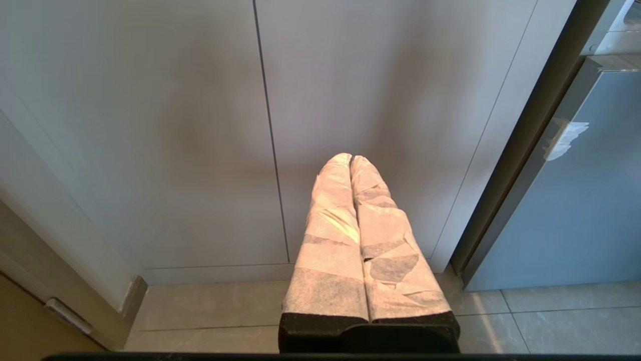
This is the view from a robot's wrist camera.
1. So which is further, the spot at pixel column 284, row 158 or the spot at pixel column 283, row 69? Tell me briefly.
The spot at pixel column 284, row 158 is more distant.
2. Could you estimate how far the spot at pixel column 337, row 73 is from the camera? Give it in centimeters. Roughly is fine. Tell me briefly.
The spot at pixel column 337, row 73 sits about 60 cm away.
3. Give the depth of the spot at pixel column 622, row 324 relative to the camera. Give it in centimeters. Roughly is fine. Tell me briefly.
About 101 cm from the camera.
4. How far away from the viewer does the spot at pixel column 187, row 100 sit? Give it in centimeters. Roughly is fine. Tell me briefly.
About 63 cm from the camera.
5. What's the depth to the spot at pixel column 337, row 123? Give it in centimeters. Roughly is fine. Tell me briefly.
Its depth is about 68 cm.
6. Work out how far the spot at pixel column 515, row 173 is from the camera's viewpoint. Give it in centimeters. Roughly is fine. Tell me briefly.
I'd say 77 cm.
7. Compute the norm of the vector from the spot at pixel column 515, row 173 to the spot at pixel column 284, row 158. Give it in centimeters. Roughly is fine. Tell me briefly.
Just about 54 cm.
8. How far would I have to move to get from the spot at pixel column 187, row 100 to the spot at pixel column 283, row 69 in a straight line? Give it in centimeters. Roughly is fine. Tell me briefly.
Approximately 19 cm.
